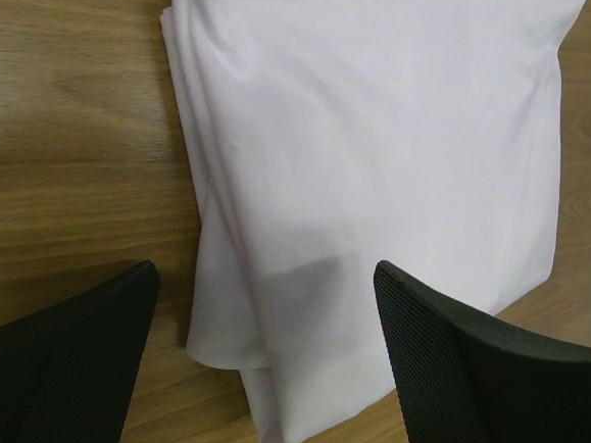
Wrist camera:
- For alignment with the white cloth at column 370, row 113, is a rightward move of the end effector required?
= yes
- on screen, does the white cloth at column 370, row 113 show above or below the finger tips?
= above
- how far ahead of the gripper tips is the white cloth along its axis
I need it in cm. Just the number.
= 5.9
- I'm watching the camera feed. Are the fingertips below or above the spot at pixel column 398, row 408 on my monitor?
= above
